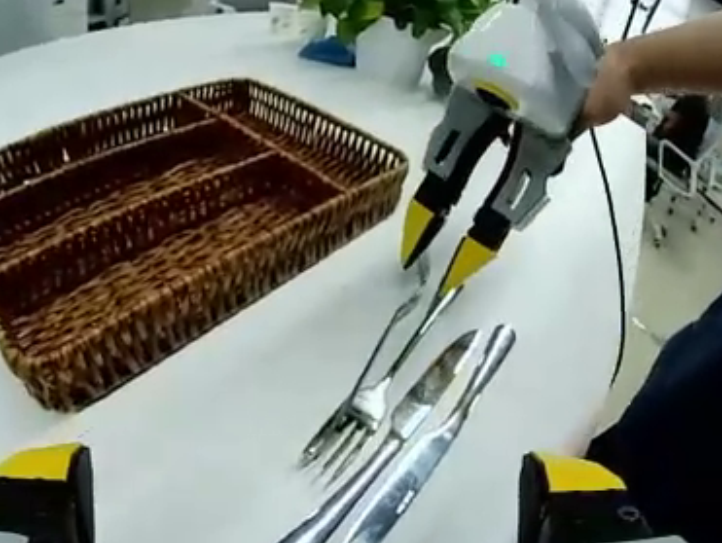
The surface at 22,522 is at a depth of 4.8 centimetres.
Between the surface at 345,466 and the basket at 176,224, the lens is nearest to the surface at 345,466.
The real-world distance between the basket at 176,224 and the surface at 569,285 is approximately 36.7 centimetres.
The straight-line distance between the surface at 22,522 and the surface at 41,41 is 113.3 centimetres.
